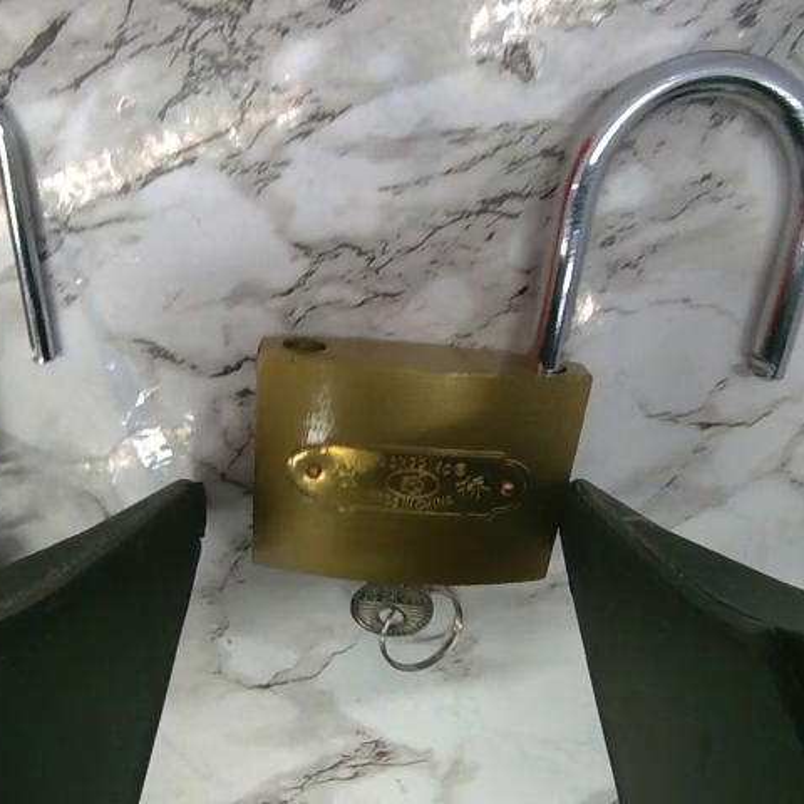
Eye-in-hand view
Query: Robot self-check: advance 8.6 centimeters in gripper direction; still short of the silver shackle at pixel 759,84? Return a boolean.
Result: false
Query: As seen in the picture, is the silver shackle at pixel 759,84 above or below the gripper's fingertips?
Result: above
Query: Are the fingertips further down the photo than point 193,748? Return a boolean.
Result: false
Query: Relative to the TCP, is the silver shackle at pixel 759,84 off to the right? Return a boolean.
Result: true
